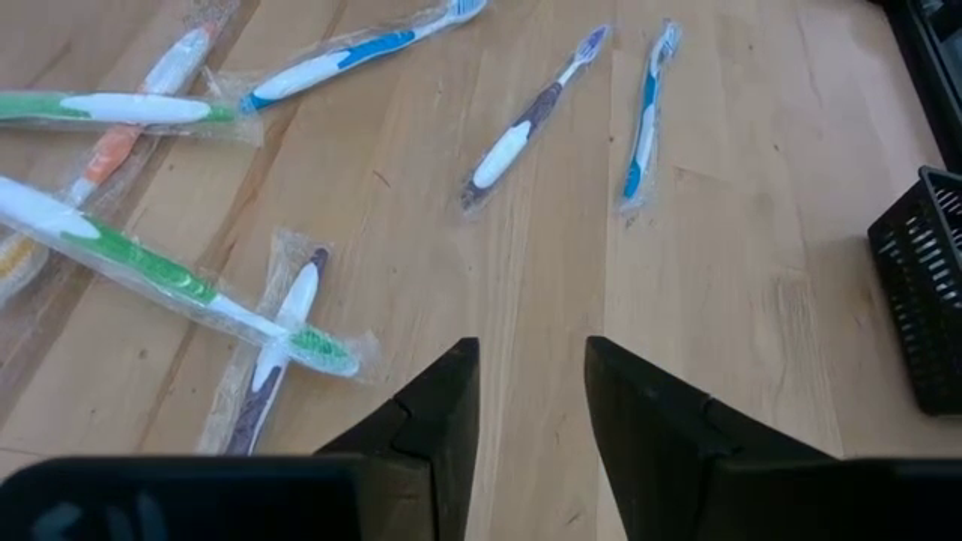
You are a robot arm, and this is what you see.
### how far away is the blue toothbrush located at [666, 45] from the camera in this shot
376 mm

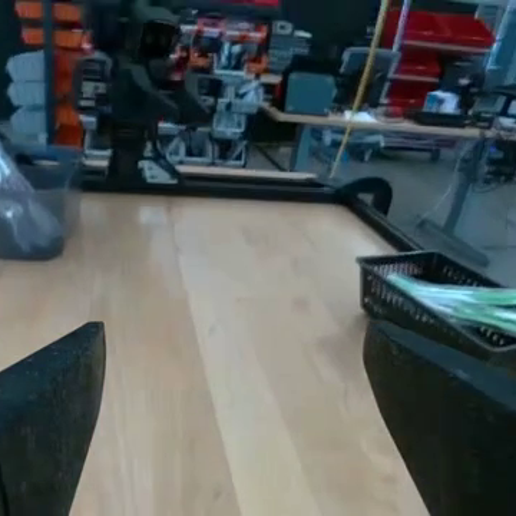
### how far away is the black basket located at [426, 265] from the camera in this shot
481 mm

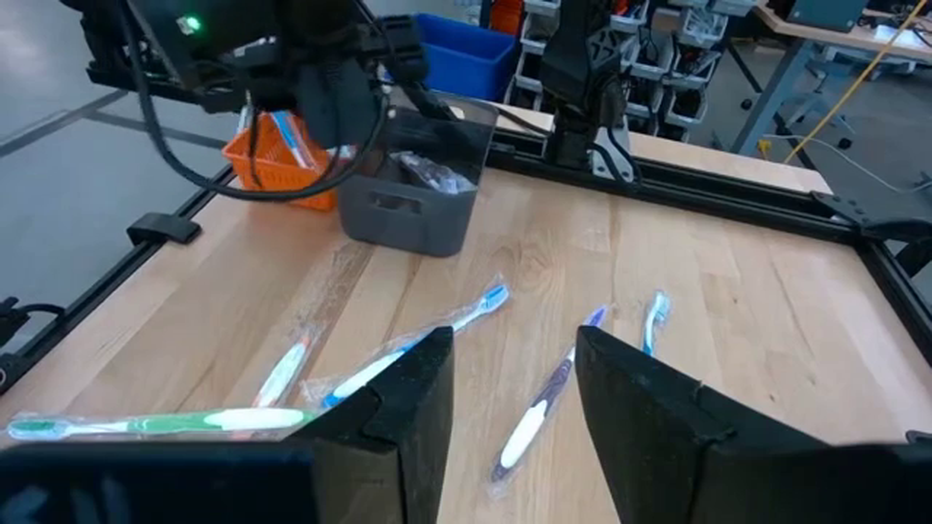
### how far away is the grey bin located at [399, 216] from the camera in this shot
432 mm

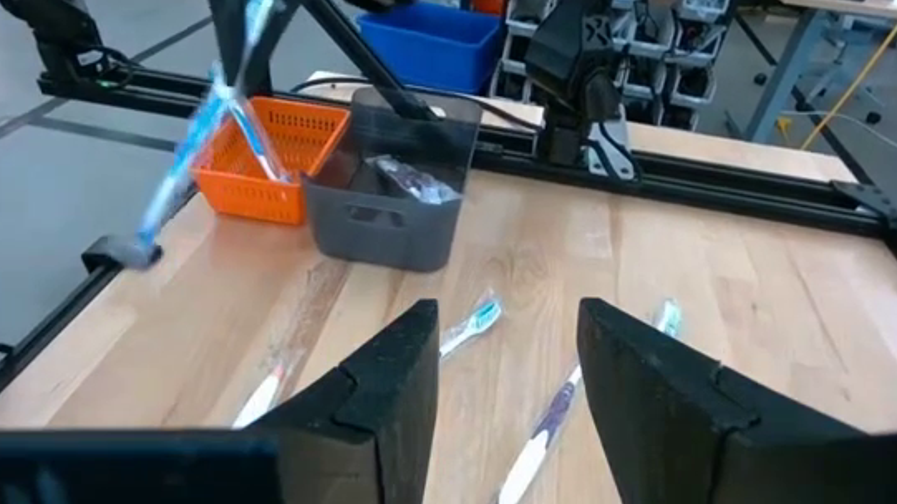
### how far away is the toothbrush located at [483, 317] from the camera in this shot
431 mm

